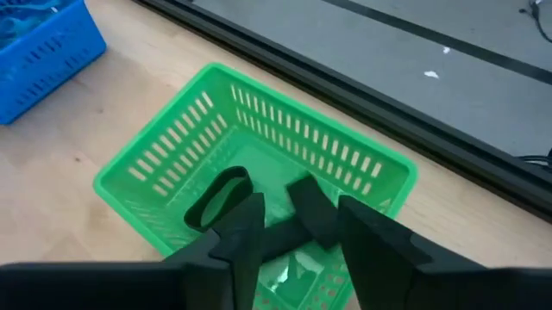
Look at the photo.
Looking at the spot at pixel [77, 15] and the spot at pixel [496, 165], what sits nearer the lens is the spot at pixel [496, 165].
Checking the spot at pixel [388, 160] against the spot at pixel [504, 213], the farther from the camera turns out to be the spot at pixel [504, 213].
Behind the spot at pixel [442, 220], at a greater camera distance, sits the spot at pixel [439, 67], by 85.6 cm.
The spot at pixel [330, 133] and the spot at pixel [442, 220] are 9.7 cm apart.
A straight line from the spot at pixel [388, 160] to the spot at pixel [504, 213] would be 9.7 cm long.
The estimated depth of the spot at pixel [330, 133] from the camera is 16.8 cm.
